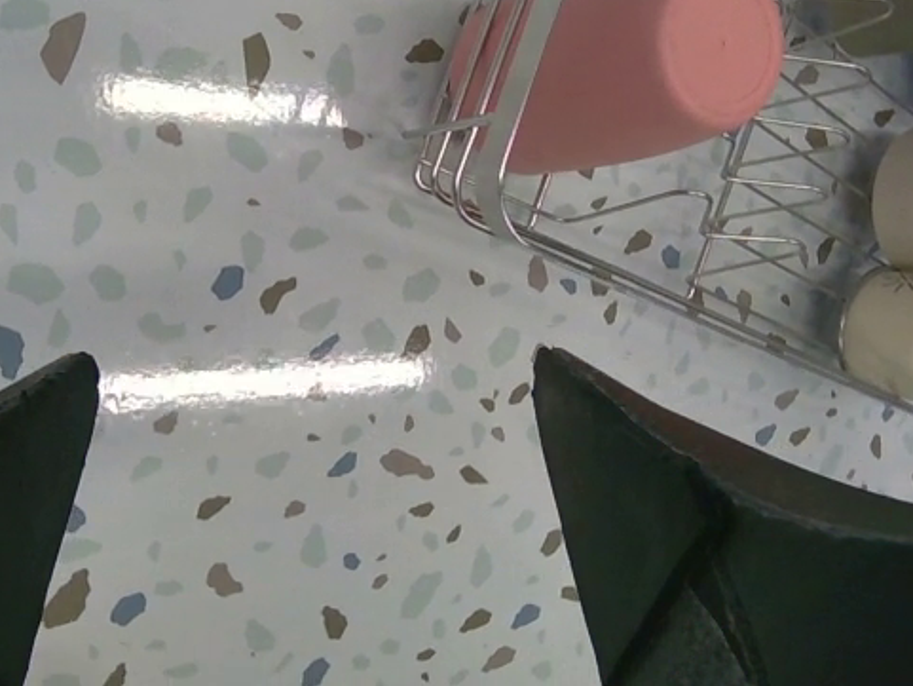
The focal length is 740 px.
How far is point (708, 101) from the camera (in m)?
0.223
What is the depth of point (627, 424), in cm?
10.1
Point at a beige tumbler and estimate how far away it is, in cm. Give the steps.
Location: (900, 310)
Edges: (896, 270), (896, 396)
Span in pixels = 396 − 270 = 126 px
True span ≈ 7.0 cm
Depth = focal length × true span ÷ span in pixels = 740 × 7.0 ÷ 126 = 41.1 cm
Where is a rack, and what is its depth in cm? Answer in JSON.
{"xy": [748, 266], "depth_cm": 43.1}
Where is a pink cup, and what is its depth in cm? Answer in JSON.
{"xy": [663, 52], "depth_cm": 21.7}
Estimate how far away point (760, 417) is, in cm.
45.2
